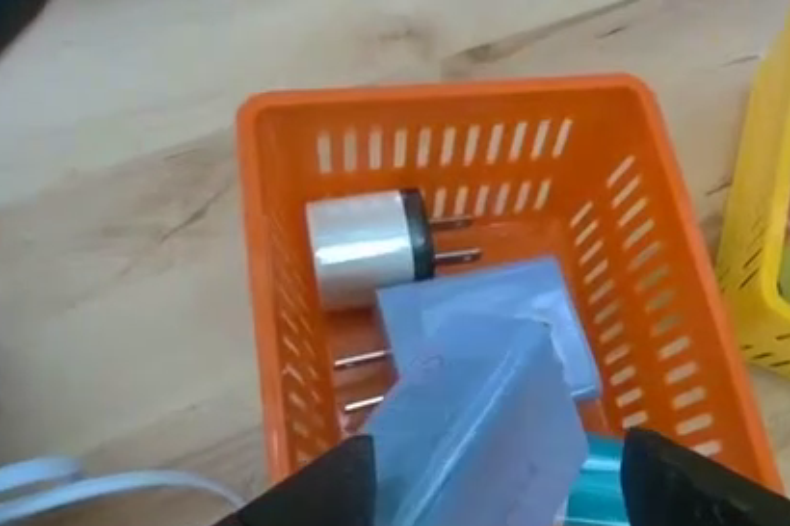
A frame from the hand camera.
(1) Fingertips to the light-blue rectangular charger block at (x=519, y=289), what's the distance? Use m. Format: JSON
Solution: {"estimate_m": 0.080}
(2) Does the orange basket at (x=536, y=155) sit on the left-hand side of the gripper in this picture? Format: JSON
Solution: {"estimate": false}
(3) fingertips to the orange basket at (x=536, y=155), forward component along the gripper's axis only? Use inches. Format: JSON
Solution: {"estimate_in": 4.1}
